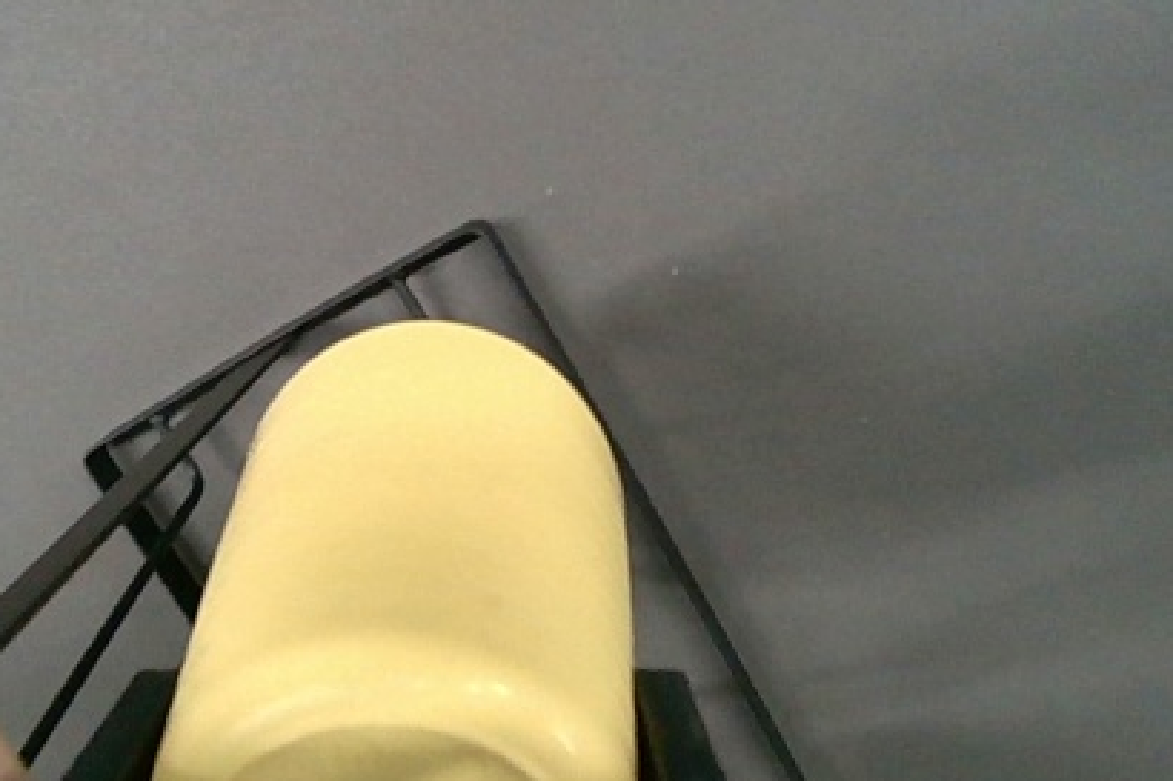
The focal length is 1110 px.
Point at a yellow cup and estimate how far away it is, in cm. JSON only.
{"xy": [410, 688], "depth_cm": 11.7}
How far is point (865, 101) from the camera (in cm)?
27.1
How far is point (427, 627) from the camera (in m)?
0.123
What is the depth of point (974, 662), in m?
0.306
